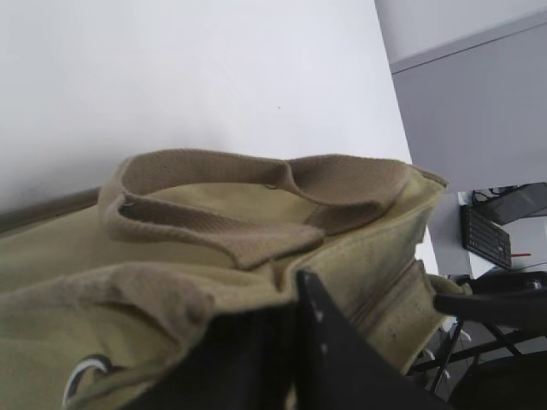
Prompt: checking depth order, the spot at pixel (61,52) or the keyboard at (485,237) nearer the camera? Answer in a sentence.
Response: Between the spot at pixel (61,52) and the keyboard at (485,237), the one closer to the camera is the spot at pixel (61,52).

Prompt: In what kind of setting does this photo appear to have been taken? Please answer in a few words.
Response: An indoor room

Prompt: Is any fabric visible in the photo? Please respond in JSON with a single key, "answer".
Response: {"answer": "yes"}

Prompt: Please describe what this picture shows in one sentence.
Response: A beige fabric item with thick, folded strap-like bands fills the foreground in front of a pale, plain surface, with a dark keyboard and other dark objects visible at the right.

